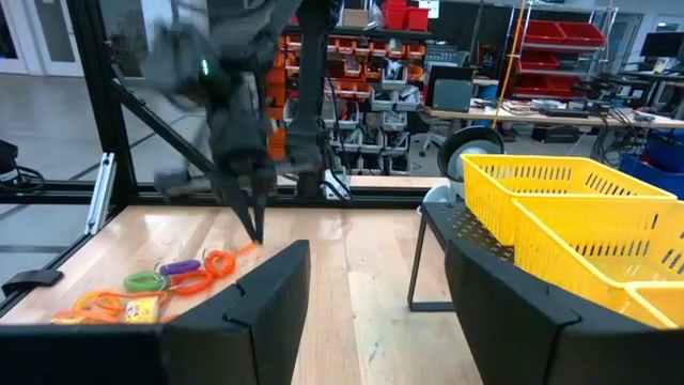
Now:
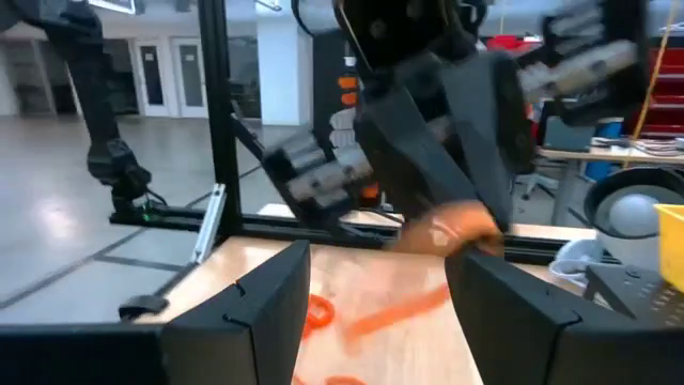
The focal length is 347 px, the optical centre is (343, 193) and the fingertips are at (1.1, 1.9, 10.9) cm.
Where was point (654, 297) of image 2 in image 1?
[457, 219]
